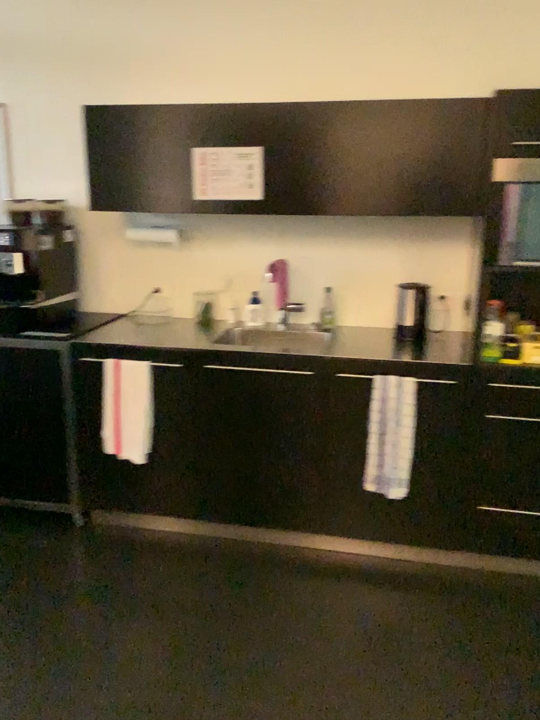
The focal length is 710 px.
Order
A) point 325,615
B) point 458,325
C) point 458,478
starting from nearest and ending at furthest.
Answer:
1. point 325,615
2. point 458,478
3. point 458,325

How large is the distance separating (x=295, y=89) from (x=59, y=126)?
3.84ft

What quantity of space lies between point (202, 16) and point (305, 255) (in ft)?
3.83

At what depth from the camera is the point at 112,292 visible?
11.7 feet

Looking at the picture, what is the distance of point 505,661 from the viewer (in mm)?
2394

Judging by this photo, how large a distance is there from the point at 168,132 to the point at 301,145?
0.57 metres

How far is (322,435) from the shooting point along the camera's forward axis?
2.90m

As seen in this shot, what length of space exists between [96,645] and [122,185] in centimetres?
185

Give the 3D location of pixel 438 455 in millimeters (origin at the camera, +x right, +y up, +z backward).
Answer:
(674, -381, -2828)

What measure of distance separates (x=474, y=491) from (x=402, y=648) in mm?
703

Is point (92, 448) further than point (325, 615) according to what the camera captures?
Yes

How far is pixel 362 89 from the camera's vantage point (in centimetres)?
310

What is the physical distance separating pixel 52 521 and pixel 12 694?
3.68 feet

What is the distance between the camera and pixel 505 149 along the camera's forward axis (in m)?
2.52

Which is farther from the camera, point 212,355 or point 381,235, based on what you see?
point 381,235

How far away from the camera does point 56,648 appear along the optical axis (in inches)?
95.6

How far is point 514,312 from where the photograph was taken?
304 centimetres

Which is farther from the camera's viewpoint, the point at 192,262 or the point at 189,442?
the point at 192,262

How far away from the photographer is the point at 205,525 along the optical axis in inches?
123

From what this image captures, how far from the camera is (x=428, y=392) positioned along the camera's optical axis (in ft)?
9.09

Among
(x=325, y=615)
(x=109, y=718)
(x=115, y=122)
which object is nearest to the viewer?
(x=109, y=718)

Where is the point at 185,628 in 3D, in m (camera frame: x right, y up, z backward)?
(-0.30, -0.97, -2.55)

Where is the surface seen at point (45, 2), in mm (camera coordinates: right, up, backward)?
(-1048, 1671, -3274)
